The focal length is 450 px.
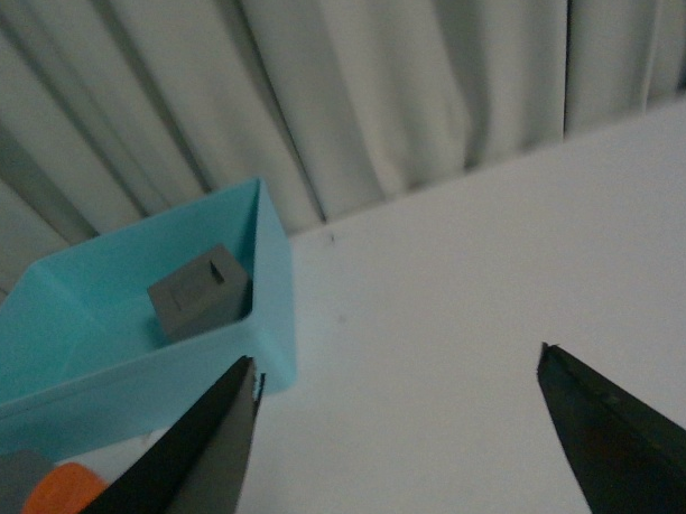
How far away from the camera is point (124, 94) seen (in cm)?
44.6

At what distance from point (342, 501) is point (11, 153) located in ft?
1.626

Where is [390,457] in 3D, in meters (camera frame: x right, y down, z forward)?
(0.035, 0.150, 0.331)

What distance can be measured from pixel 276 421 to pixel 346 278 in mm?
172

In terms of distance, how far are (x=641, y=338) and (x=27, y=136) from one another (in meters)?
0.594

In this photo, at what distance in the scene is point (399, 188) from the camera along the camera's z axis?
579 mm

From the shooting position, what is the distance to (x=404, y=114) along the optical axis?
1.708 feet

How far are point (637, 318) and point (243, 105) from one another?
1.385ft

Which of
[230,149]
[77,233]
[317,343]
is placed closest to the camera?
[317,343]

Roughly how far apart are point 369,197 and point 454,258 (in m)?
0.160

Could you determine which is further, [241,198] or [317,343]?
[241,198]

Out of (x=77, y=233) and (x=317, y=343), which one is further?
(x=77, y=233)

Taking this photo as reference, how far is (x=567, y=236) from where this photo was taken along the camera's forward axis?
434 mm

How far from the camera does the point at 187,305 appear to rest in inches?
16.40

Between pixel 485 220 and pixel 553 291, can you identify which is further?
pixel 485 220

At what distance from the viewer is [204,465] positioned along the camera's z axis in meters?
0.074

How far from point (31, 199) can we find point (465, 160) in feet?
1.759

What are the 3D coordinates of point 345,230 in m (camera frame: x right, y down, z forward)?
(0.003, -0.033, 0.558)

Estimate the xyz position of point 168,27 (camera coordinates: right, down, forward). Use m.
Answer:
(-0.165, -0.217, 0.419)

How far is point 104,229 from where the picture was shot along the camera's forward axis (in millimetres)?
542

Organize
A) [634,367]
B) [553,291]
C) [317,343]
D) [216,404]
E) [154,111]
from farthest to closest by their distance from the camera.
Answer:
1. [154,111]
2. [317,343]
3. [553,291]
4. [634,367]
5. [216,404]

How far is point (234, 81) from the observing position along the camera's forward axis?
46.7cm

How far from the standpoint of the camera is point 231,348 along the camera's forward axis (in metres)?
0.352
